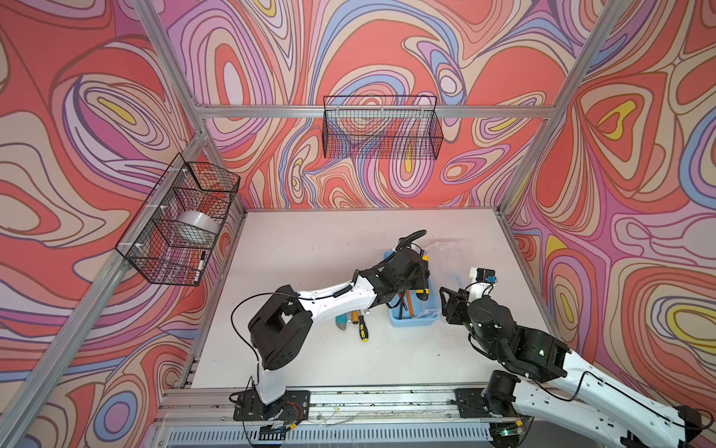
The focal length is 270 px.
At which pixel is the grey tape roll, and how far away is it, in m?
(198, 229), 0.712 m
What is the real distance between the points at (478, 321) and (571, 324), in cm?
59.8
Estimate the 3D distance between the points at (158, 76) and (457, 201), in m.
1.17
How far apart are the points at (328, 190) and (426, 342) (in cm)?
72.5
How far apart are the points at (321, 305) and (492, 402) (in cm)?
49.9
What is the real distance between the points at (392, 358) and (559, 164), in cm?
80.9
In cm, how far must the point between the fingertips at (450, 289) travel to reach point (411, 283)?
10.2
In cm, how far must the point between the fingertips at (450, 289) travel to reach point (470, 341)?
14.6
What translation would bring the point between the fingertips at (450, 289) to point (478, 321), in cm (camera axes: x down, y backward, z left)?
1.7, 21.8, 2.0
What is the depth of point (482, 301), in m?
0.53
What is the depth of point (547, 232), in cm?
98.1
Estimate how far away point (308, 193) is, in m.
1.22
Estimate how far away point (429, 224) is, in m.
1.18
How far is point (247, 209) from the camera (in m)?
1.27
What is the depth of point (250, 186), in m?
1.17
